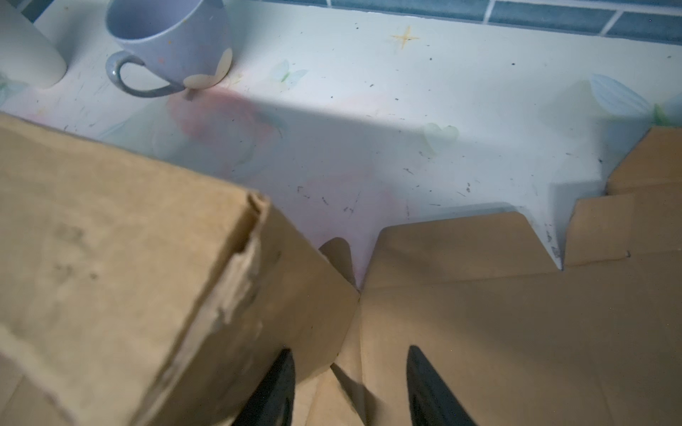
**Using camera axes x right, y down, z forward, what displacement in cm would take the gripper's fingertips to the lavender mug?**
-16.7, -21.9, 13.9

